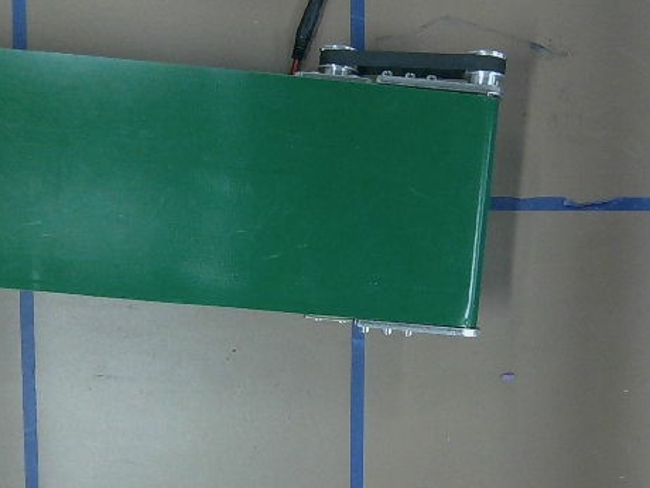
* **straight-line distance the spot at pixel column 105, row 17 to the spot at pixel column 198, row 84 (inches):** 5
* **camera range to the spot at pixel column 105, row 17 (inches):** 19
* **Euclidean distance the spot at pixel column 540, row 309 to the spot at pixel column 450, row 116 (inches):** 7
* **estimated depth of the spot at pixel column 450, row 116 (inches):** 16
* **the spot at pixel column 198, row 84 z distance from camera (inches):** 17
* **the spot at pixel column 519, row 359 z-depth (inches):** 19
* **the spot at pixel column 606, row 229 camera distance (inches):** 19
